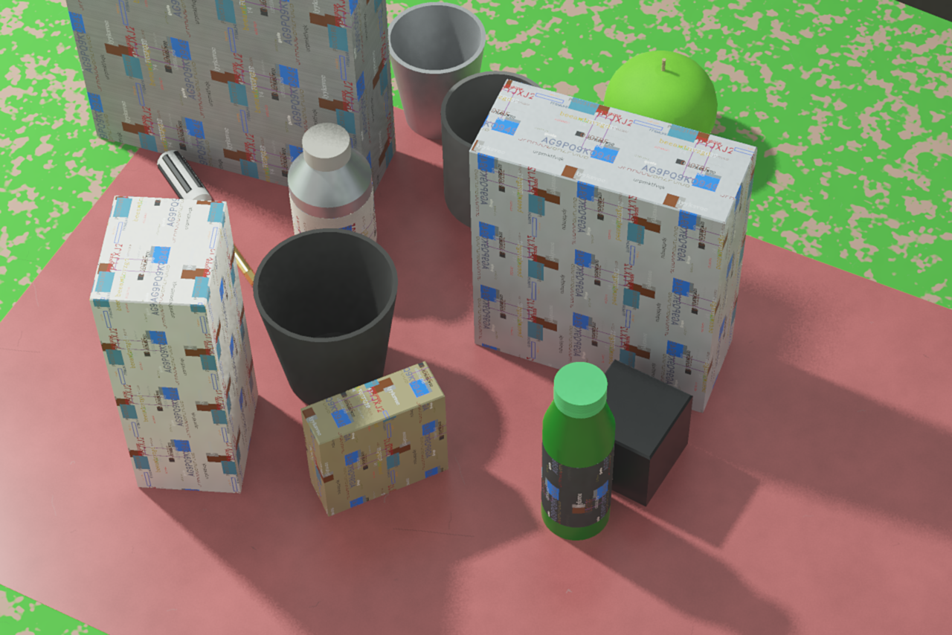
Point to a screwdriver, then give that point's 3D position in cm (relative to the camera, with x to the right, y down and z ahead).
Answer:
[193, 190], at (-19.2, -8.6, 145.2)

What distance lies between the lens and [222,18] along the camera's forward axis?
53.66 inches

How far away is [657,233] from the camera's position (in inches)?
48.67

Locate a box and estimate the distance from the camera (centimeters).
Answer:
(176, 342), 120.4 centimeters

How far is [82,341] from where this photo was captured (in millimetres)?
1399

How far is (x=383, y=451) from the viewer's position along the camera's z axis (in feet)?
4.22

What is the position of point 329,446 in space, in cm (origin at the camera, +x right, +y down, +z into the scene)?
(-8.6, 7.6, 125.7)

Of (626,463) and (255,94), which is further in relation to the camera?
(255,94)

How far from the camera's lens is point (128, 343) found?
120.8 centimetres

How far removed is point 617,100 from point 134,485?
414 mm

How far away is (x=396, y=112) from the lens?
4.981ft

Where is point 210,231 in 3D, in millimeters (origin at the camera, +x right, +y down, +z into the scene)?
(-149, -48, 1206)

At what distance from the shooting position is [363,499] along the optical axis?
4.317ft

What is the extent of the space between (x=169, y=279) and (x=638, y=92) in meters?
0.40

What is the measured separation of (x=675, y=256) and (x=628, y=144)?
2.78 inches

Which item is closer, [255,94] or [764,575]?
[764,575]

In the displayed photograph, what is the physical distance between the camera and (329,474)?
4.195 feet

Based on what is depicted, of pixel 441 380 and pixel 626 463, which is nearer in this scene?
pixel 626 463

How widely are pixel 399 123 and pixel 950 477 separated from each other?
0.46m
